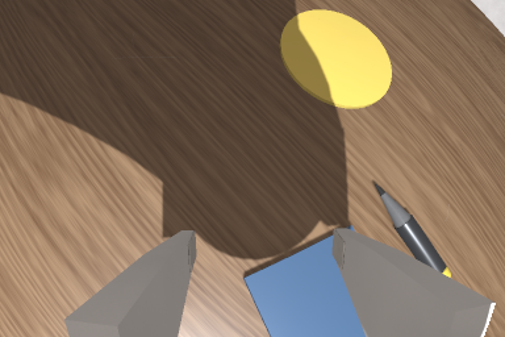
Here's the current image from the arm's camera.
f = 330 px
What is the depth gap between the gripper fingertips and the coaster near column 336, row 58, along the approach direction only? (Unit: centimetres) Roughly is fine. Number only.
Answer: 12
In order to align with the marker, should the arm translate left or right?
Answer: right
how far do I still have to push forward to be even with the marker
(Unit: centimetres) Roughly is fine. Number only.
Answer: 5
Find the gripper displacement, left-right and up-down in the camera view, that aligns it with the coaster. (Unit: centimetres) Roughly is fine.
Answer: right: 6; up: 11
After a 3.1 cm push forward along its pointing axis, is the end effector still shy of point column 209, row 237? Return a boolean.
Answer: True
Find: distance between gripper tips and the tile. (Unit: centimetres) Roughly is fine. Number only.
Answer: 7
